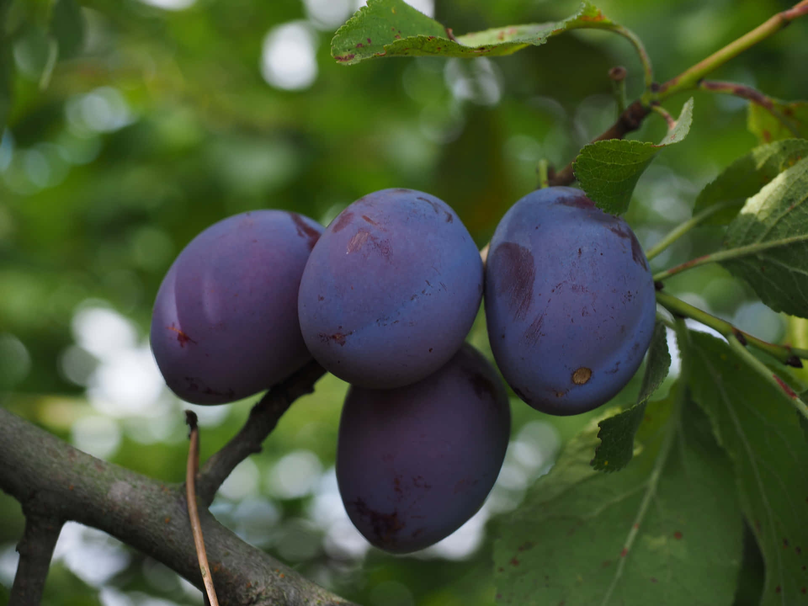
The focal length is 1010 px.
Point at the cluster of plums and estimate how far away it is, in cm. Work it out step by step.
Position in the image: (414, 337)
Edge pixels: (151, 337), (652, 329)
Size in the image = sqrt((652 - 151)**2 + (337 - 329)**2) = 501 px
Physical size ~ 9.7 cm
Depth = focal length * physical size / size in the image = 1010 * 9.7 / 501 = 19.6 cm
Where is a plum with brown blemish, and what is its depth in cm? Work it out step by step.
Position in the image: (567, 301)
Edge pixels: (556, 187), (577, 412)
Size in the image = sqrt((577 - 556)**2 + (412 - 187)**2) = 226 px
Physical size ~ 4.2 cm
Depth = focal length * physical size / size in the image = 1010 * 4.2 / 226 = 18.8 cm
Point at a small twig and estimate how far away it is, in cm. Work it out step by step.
Position in the image: (256, 429)
Edge pixels: (198, 494), (316, 363)
Size in the image = sqrt((316 - 198)**2 + (494 - 363)**2) = 176 px
Physical size ~ 3.7 cm
Depth = focal length * physical size / size in the image = 1010 * 3.7 / 176 = 21.2 cm
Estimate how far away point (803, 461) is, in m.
0.21
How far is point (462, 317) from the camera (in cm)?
19.0
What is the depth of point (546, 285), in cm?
18.8
